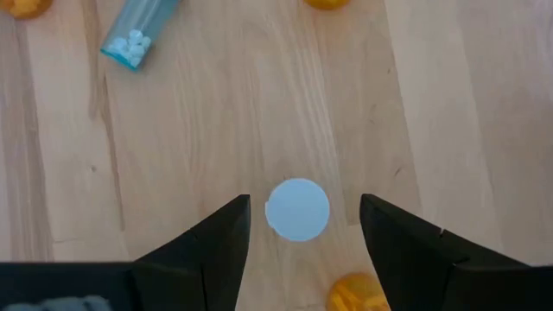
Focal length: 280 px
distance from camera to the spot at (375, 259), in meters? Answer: About 0.092 meters.
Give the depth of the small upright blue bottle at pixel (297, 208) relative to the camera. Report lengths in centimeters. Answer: Roughly 11.7 centimeters.
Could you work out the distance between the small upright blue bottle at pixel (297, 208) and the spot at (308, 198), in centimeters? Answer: That's roughly 0.6 centimeters.
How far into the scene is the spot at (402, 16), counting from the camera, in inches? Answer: 7.1 inches or so.
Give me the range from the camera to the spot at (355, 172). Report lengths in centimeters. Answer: I'd estimate 17.6 centimeters.
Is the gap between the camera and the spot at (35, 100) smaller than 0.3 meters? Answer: Yes
